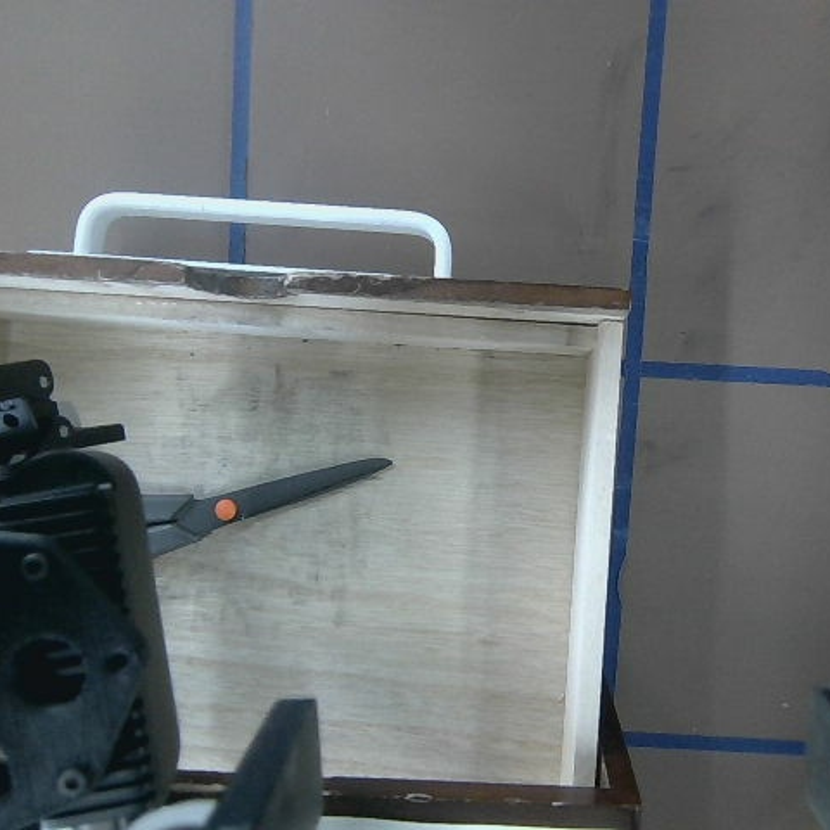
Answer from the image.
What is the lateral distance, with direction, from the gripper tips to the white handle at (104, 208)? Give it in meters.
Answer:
0.184 m to the left
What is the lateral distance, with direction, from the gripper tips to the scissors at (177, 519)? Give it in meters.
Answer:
0.160 m to the left
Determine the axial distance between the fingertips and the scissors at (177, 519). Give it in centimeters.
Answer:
approximately 20.7 cm
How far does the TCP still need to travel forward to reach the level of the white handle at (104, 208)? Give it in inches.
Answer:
approximately 7.9 in
